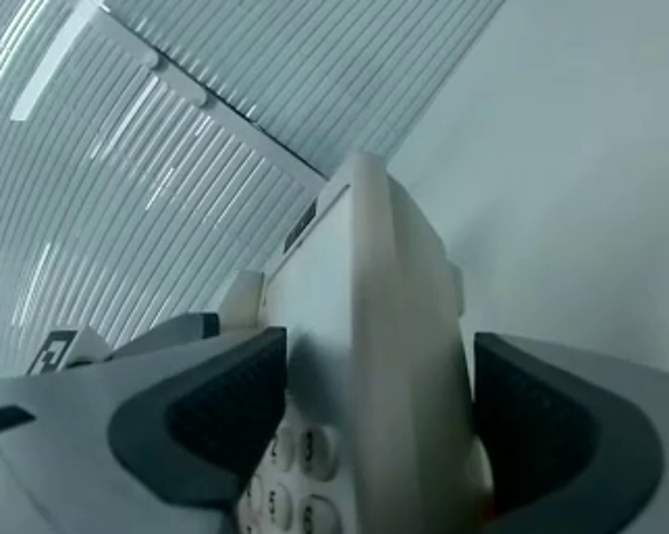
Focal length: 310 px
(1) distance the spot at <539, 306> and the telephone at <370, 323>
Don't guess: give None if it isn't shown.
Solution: They're about 142 millimeters apart.
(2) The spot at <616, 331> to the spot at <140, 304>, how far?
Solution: It comes to 697 millimeters.
